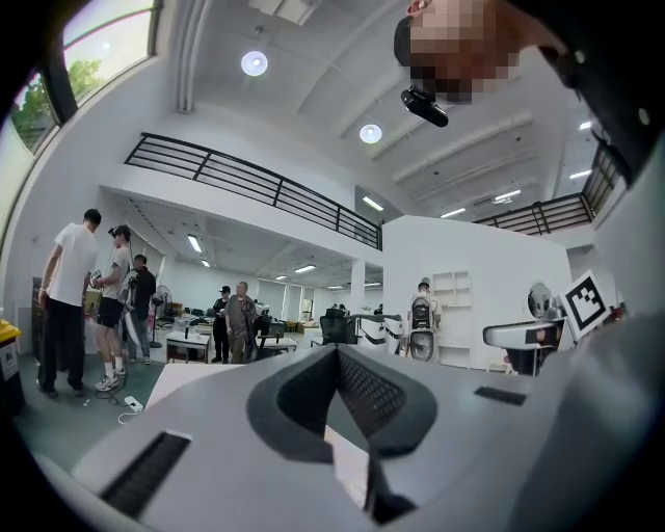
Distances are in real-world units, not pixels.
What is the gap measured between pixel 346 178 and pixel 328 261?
250.2 cm

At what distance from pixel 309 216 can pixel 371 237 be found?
214.3 centimetres

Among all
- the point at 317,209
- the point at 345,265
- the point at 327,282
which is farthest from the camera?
the point at 327,282

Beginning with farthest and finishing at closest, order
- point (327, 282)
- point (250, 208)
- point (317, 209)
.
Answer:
point (327, 282) > point (317, 209) > point (250, 208)

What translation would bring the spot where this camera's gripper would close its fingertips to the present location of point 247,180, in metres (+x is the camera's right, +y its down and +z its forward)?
(-1.598, -1.676, 2.408)

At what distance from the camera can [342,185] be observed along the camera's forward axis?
4058 millimetres

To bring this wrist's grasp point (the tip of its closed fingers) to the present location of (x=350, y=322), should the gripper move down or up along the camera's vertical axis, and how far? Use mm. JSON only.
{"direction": "down", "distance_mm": 995}

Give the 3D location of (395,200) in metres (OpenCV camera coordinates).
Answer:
(2.363, -2.510, 5.415)

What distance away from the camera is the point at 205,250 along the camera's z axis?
419.4 cm

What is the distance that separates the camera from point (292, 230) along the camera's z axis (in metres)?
2.755

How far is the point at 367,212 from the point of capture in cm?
630.9

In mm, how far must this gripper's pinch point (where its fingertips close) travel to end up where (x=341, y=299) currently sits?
8109

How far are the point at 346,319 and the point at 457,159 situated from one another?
6578mm

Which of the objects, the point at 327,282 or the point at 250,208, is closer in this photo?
the point at 250,208

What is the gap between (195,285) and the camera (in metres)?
5.163

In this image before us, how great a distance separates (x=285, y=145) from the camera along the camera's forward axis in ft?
10.318

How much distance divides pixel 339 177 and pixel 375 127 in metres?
1.596

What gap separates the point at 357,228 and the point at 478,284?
303.9 cm

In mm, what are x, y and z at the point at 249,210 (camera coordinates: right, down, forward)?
(-1368, -931, 2341)

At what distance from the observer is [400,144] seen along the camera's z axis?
4246mm

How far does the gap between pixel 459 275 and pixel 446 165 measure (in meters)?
4.727

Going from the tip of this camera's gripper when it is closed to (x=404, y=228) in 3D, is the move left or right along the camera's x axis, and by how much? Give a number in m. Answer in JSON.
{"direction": "right", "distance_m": 1.862}

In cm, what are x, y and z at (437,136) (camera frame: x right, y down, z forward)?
(342.5, -423.4, 364.0)

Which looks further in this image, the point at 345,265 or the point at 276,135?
the point at 345,265

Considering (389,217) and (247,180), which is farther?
(389,217)

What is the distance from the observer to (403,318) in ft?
10.793

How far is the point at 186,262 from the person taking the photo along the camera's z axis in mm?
5027
